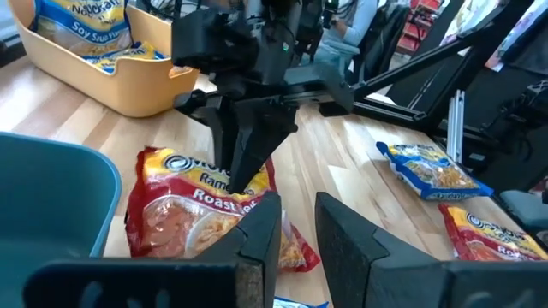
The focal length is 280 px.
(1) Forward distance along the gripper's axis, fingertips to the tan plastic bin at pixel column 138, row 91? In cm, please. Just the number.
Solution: 20.8
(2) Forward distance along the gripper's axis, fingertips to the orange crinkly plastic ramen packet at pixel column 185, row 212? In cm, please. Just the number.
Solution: 6.5
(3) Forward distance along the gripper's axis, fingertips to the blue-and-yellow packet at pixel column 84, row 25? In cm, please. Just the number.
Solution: 27.8
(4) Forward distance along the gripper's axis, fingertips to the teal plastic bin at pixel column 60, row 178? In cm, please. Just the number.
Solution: 4.8
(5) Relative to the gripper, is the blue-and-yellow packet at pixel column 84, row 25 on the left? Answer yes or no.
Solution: yes
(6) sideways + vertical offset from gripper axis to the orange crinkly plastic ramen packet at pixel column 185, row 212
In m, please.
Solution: 0.071 to the left and 0.043 down
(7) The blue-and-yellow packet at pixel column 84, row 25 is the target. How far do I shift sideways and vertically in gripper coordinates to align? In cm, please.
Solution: 24.9 to the left and 9.3 up
